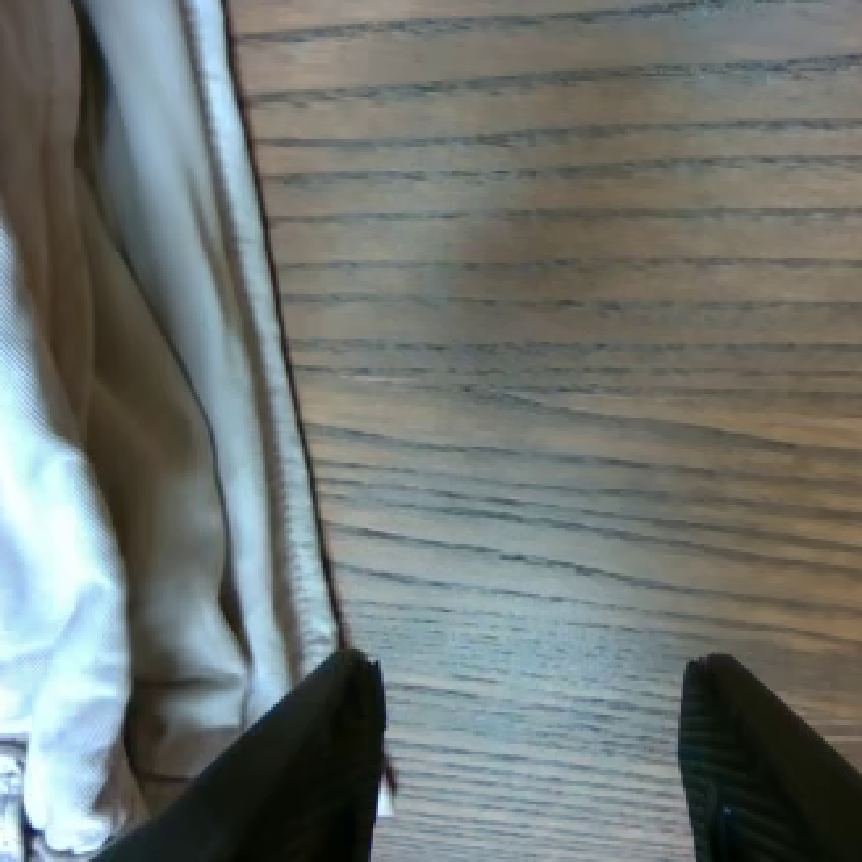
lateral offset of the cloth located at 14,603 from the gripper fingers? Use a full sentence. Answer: The arm's lateral step to align the jaws with the cloth located at 14,603 is 0.101 metres left.
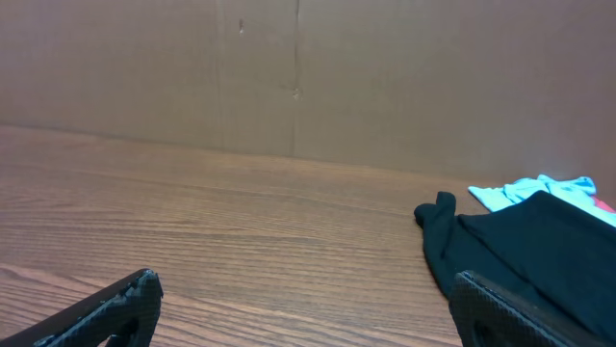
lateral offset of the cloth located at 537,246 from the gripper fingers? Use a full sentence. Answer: The arm's lateral step to align the jaws with the cloth located at 537,246 is 0.299 metres right.
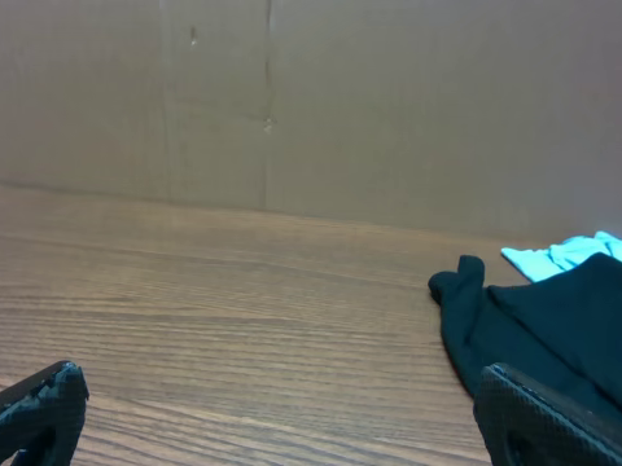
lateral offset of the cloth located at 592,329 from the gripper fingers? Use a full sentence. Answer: The arm's lateral step to align the jaws with the cloth located at 592,329 is 0.297 metres right.
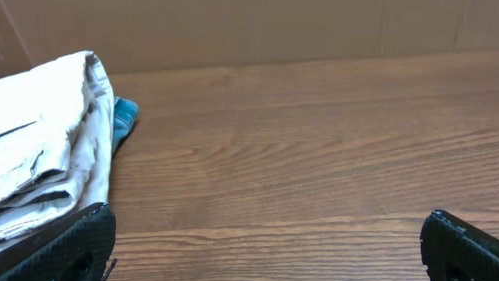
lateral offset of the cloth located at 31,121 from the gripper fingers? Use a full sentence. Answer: The arm's lateral step to align the jaws with the cloth located at 31,121 is 0.229 metres left.
